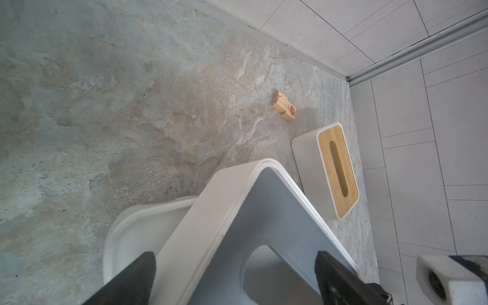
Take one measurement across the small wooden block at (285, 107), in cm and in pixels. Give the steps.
Physical size ≈ 6.7 cm
Edge pixels: (273, 95), (295, 117)
Apparent size = √((295 − 273)² + (117 − 95)²) = 31 px
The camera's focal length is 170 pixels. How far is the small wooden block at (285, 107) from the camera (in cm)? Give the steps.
Depth = focal length × physical size ÷ apparent size = 170 × 6.7 ÷ 31 = 36.7 cm
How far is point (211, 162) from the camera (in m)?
0.26
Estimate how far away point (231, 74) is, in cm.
29.8
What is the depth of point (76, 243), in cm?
16.3
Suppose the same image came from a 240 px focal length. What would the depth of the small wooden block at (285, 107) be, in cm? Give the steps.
Depth = focal length × physical size ÷ apparent size = 240 × 6.7 ÷ 31 = 51.9 cm
